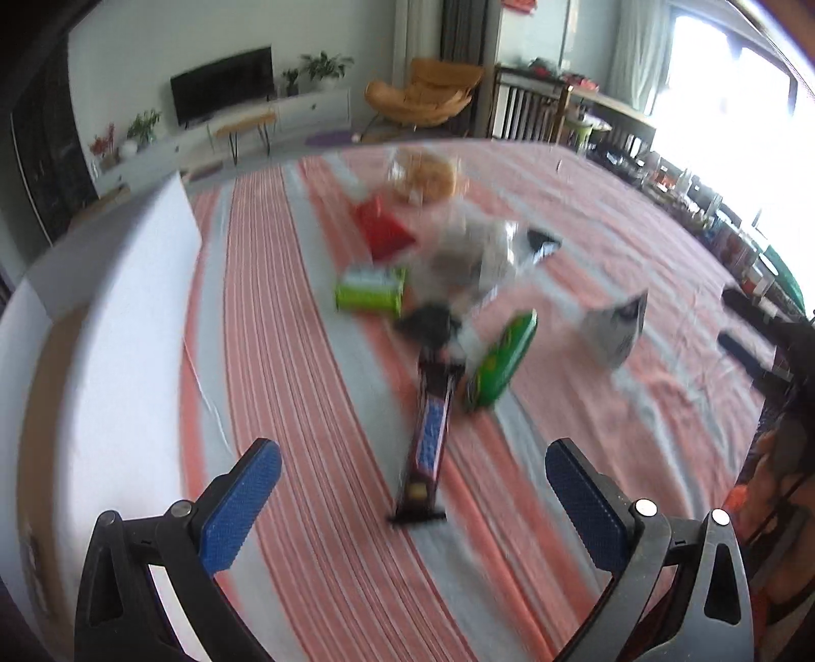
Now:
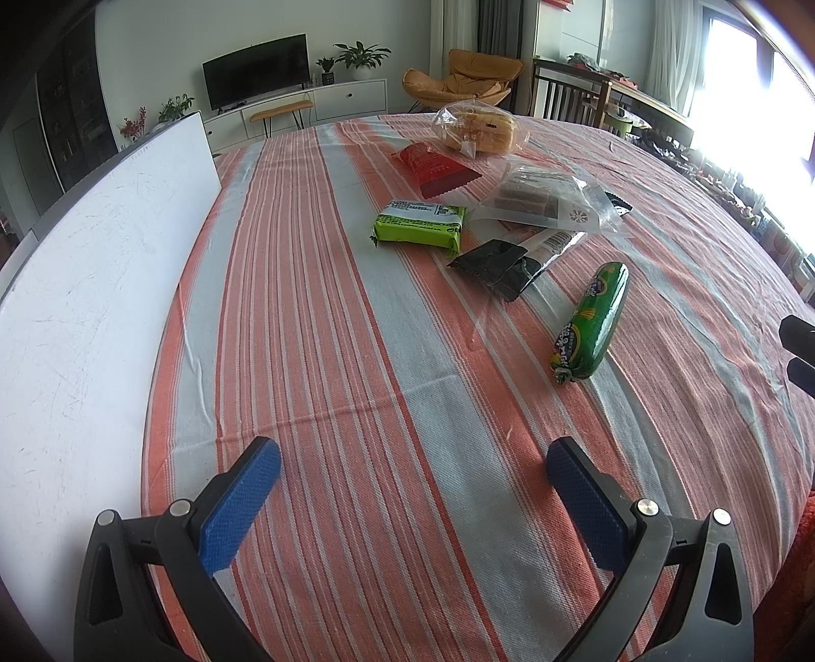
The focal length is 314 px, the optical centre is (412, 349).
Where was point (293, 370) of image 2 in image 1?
[287, 412]
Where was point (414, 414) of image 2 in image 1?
[369, 439]
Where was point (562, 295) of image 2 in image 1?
[479, 342]
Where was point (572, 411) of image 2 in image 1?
[479, 432]
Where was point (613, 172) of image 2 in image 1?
[553, 201]
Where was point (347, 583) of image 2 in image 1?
[335, 547]
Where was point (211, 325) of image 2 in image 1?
[219, 378]
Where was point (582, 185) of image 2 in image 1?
[511, 233]
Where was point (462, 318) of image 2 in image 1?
[400, 368]
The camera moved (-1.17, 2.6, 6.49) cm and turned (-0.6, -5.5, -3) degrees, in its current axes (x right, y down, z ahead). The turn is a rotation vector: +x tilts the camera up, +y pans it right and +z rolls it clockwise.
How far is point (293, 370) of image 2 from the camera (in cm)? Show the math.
Match in image 1: (287, 412)
Lens distortion: too large to triangulate
Depth ≈ 13.3 cm
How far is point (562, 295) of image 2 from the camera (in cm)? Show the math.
Match in image 1: (479, 342)
Lens distortion: too large to triangulate
Depth ≈ 16.2 cm
